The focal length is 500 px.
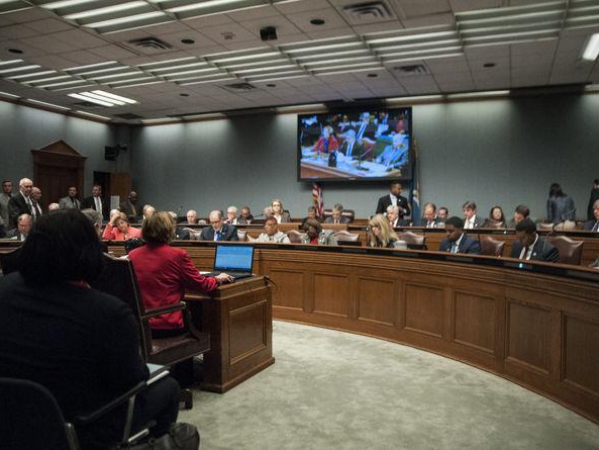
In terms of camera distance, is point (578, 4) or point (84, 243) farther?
point (578, 4)

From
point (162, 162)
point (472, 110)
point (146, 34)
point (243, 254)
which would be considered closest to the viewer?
point (243, 254)

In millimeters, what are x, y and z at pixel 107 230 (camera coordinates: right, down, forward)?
(-2636, 70, 6984)

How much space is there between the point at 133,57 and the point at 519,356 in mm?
7141

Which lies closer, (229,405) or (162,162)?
(229,405)

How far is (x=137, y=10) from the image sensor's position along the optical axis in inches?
250

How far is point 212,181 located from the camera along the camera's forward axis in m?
13.4

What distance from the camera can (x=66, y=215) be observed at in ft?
5.20

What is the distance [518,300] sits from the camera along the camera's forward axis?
3.66 metres

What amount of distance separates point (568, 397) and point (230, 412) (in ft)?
7.12

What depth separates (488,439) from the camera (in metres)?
2.81

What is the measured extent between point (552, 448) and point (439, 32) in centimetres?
586

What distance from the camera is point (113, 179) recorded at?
45.9 ft

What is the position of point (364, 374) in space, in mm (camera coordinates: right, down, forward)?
(507, 1171, 3945)

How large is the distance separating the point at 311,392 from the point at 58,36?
636cm

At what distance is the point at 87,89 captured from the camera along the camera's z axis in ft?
33.9

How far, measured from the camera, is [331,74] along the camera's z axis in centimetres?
898

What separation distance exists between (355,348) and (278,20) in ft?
14.0

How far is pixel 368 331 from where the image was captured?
16.8 feet

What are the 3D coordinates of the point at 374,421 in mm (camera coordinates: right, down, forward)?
(453, 1187, 3051)

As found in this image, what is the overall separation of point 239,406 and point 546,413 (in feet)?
6.43

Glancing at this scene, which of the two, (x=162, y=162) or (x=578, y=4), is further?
(x=162, y=162)

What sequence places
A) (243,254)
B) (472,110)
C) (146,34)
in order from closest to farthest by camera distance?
(243,254)
(146,34)
(472,110)
